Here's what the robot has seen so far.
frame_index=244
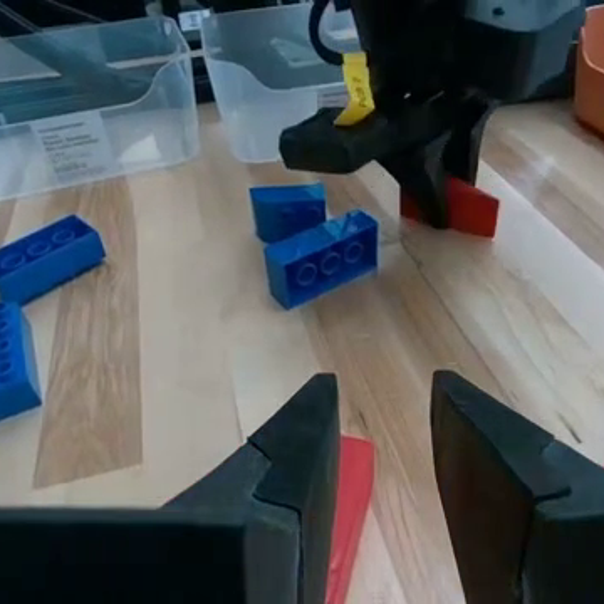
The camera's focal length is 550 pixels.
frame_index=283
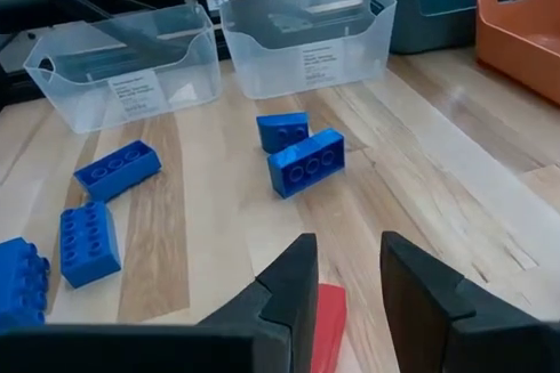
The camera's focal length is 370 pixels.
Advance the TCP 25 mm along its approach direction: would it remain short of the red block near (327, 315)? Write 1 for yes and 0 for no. 1
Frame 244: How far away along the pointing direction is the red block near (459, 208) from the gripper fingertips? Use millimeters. 248 mm
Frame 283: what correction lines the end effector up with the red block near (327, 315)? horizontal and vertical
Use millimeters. 2 mm to the left, 72 mm down
